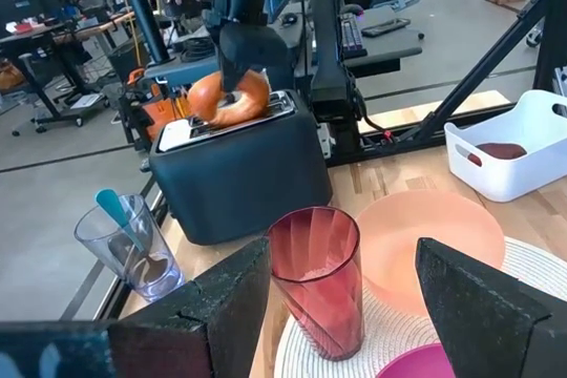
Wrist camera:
Based on the image, should the gripper go right or left to line up with the bowl @ (414,214)? Format: JSON

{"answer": "right"}

With a reach of 94 cm from the fingertips, would the gripper be unable to touch the bagel @ (246,109) without moving the arm? Format: JSON

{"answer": false}

Picture-wise, is the bowl @ (414,214) up or down from the bagel @ (246,109)? Format: JSON

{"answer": "down"}

